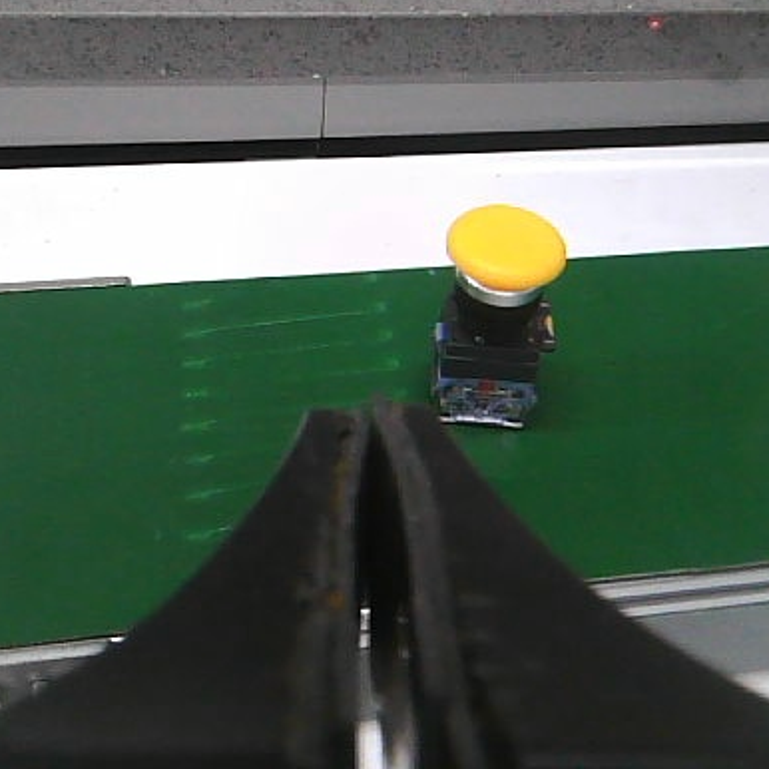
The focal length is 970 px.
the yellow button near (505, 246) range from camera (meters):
0.322
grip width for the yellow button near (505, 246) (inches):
1.5
